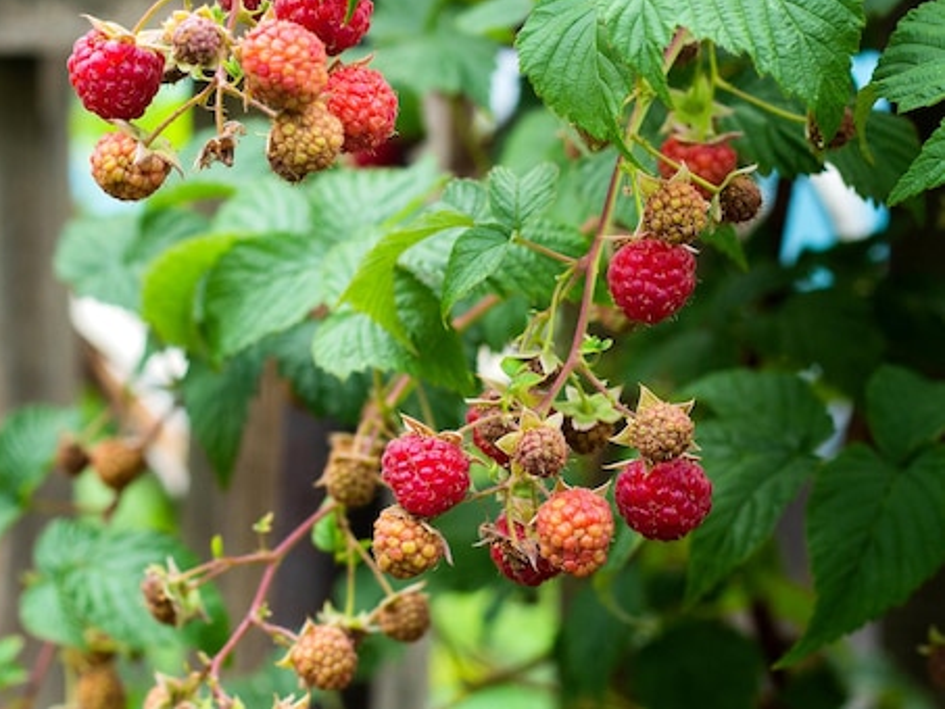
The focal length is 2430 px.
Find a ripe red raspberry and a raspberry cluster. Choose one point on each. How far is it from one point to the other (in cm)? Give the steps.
Ripe red raspberry: at (664, 497), depth ≈ 49.0 cm
Raspberry cluster: at (243, 67), depth ≈ 46.1 cm
Difference in the image plane ≈ 11.9 cm
Depth difference = 49.0 − 46.1 = 2.9 cm
Total distance = √(difference in the image plane² + depth difference²) = √(11.9² + 2.9²) = 12.2 cm
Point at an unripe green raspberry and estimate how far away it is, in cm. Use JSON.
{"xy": [303, 142], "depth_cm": 46.8}
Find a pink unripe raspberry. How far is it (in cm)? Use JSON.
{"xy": [574, 530], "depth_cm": 47.5}
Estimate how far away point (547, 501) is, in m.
0.487
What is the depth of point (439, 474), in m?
0.493
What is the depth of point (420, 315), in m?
0.569
